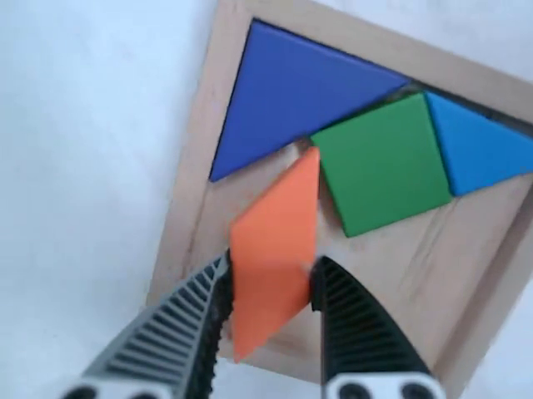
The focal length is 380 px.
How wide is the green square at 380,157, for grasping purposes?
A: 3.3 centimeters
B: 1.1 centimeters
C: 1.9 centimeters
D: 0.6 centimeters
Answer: A
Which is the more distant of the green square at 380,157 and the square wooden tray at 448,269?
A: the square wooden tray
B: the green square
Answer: A
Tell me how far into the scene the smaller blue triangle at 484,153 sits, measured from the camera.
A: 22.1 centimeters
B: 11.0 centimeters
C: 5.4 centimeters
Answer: B
